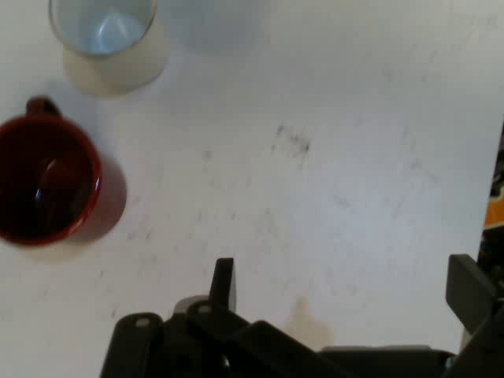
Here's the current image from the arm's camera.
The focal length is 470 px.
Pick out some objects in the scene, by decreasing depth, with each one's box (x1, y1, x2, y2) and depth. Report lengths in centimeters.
clear glass cup: [49, 0, 168, 89]; 46.8 cm
dark red mug: [0, 97, 102, 246]; 44.5 cm

